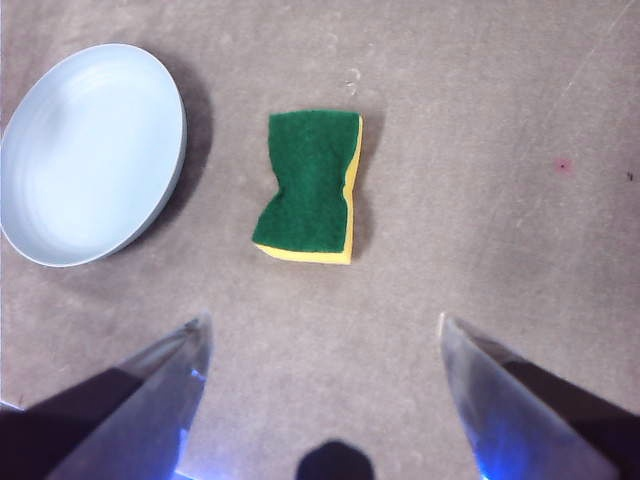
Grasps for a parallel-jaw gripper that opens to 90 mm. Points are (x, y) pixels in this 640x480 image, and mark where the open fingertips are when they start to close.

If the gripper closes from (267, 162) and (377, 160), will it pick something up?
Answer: Yes

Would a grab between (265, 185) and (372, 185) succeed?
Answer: Yes

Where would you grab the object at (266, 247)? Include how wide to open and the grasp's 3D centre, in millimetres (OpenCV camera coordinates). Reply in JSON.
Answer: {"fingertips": [[267, 192], [370, 194]], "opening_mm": 80, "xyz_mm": [-8, -33, 327]}

